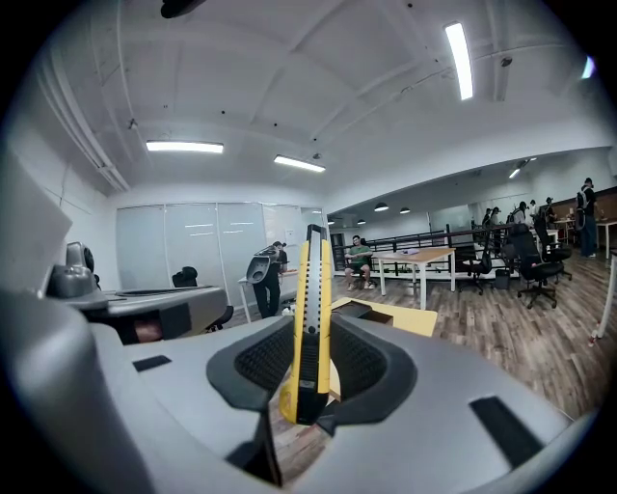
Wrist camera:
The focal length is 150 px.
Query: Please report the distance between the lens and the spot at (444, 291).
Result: Its depth is about 184.5cm.
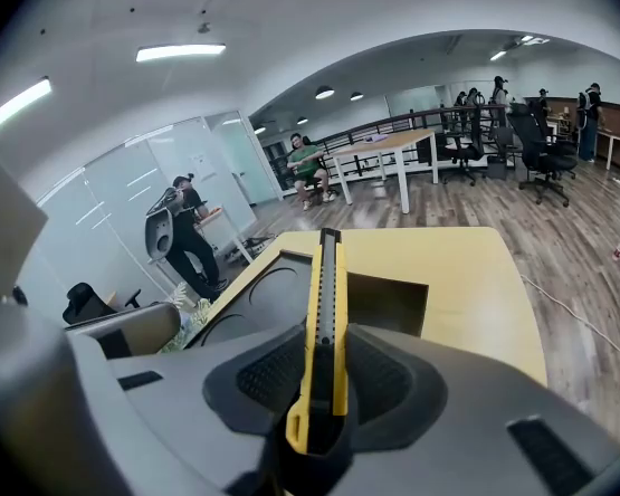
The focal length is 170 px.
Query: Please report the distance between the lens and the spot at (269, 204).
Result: Its depth is about 407.2cm.
